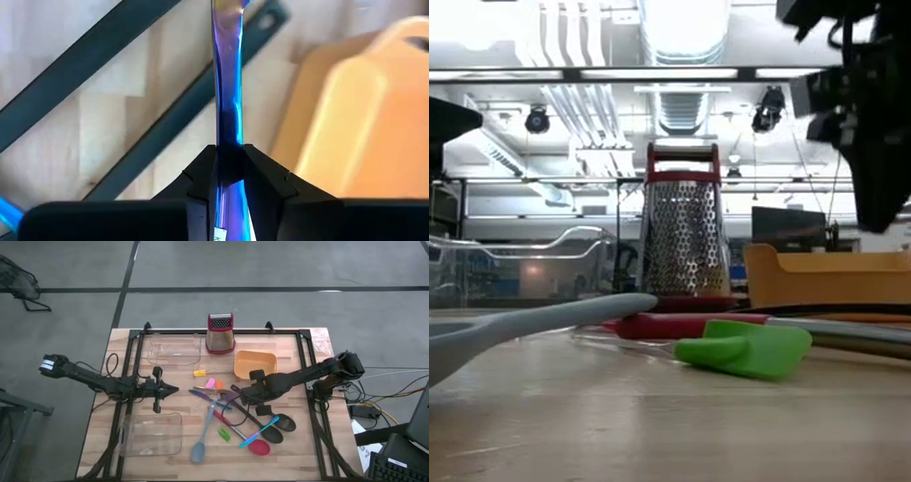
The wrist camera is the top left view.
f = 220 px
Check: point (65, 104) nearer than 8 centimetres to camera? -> Nope
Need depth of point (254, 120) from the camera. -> Around 22 centimetres
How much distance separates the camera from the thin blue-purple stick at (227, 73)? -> Around 10 centimetres
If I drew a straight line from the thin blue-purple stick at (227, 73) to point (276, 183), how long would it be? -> Around 5 centimetres
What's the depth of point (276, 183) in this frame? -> Around 7 centimetres
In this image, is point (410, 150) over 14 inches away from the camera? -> Nope
